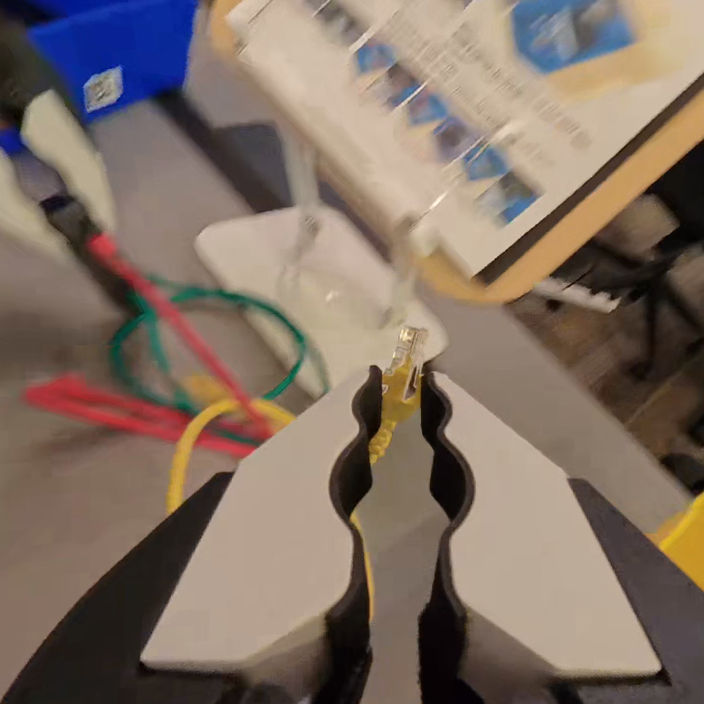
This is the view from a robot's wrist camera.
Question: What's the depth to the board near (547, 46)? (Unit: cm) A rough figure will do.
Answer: 34 cm, roughly.

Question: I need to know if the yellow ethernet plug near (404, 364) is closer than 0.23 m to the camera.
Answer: yes

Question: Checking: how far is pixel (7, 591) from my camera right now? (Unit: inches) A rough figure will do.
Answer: Its depth is about 12 in.

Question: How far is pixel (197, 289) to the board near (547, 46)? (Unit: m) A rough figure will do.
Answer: About 0.32 m.

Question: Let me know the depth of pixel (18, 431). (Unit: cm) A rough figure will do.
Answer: Estimated at 37 cm.

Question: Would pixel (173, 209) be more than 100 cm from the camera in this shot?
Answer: no

